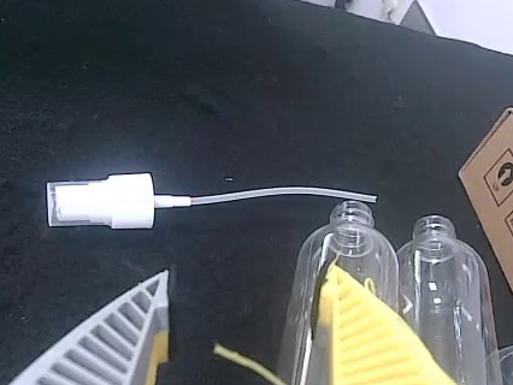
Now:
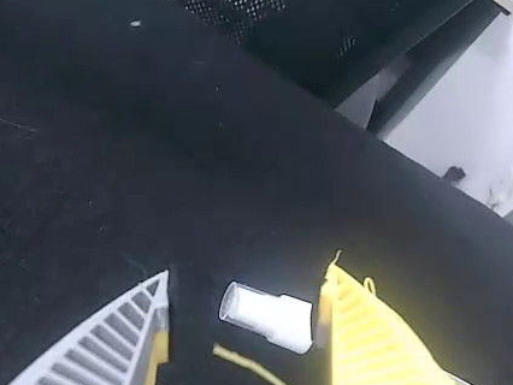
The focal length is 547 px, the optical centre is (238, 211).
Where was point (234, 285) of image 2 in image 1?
[54, 188]
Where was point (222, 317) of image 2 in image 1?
[53, 225]
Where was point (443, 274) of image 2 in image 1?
[300, 94]
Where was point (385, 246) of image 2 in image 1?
[230, 87]
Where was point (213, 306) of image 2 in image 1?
[41, 217]
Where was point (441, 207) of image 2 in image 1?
[285, 27]
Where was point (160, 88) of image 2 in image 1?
out of view
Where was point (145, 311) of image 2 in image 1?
on the gripper
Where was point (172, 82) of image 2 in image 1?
out of view
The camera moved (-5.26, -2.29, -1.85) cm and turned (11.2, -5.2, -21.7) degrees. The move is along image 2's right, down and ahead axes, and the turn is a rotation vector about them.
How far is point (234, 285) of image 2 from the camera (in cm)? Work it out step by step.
Same point in image 1: (54, 188)
Lens distortion: small
Without the rotation = (54, 188) rotated by (-11.2, 5.2, 21.7) degrees = (108, 236)
Shift in x = 108 − 234 = -126 px
Pixels from centre = 108 − 238 = -130 px
Depth = (focal length × move right − pixels from centre × move ahead) ÷ shift = (547 × (-5.26) − (-130) × (-1.85)) ÷ (-126) = (-2877.22 − 240.5) ÷ (-126) = -3117.72 ÷ (-126) = 24.7 cm
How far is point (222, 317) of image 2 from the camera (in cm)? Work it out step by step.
Same point in image 1: (53, 225)
Lens distortion: small
Without the rotation = (53, 225) rotated by (-11.2, 5.2, 21.7) degrees = (92, 269)
Shift in x = 92 − 222 = -130 px
Pixels from centre = 92 − 238 = -146 px
Depth = (focal length × move right − pixels from centre × move ahead) ÷ shift = (547 × (-5.26) − (-146) × (-1.85)) ÷ (-130) = (-2877.22 − 270.1) ÷ (-130) = -3147.32 ÷ (-130) = 24.2 cm
